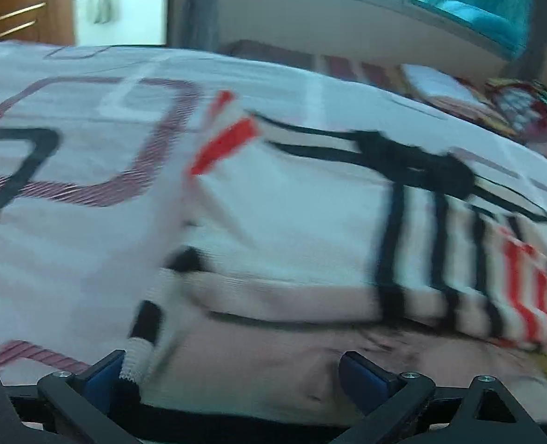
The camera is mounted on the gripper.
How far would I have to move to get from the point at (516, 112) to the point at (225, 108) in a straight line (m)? Approximately 1.70 meters
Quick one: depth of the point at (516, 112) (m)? Approximately 1.32 meters
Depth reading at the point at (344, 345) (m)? Approximately 0.16 meters
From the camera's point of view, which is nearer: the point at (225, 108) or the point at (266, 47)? The point at (225, 108)
